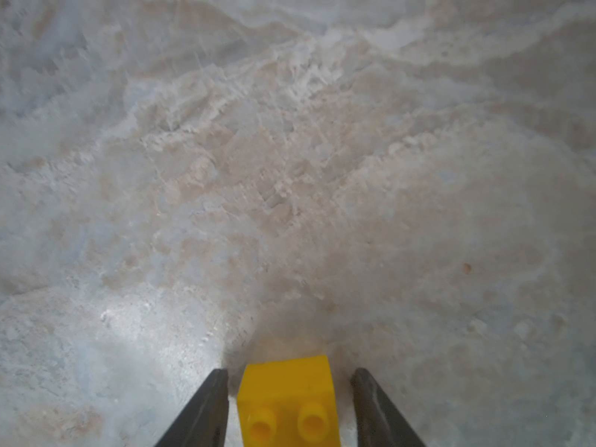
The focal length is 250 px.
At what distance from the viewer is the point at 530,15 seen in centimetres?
9.2

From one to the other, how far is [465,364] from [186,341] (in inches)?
4.31

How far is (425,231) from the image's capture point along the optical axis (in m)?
0.095

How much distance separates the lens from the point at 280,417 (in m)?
0.076

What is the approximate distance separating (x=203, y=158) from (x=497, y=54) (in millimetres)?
109

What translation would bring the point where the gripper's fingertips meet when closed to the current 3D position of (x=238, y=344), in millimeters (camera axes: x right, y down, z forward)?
(-20, -11, 4)

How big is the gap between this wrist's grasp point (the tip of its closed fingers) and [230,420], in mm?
31

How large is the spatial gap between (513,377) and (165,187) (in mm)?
150

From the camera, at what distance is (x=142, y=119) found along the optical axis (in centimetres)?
9.3

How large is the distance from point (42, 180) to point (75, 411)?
9.0cm

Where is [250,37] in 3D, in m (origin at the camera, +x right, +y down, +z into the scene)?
(-0.017, -0.061, 0.092)

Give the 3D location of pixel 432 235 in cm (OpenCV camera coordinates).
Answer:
(5.0, 0.5, 9.5)

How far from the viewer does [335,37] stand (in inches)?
3.62

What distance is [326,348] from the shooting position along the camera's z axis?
9.7 cm

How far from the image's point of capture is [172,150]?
9.3cm

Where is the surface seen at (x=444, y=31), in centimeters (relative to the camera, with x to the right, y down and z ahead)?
(5.0, -6.1, 9.2)

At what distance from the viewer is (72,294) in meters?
0.095

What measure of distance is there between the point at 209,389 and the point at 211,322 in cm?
2.6

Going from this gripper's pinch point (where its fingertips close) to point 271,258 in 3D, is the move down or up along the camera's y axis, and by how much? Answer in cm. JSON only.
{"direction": "up", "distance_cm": 4.3}

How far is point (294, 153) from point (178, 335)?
8.0 cm

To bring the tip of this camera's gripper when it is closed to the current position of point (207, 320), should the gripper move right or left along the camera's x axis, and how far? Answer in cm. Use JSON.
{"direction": "left", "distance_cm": 3.2}

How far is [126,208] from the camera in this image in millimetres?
94
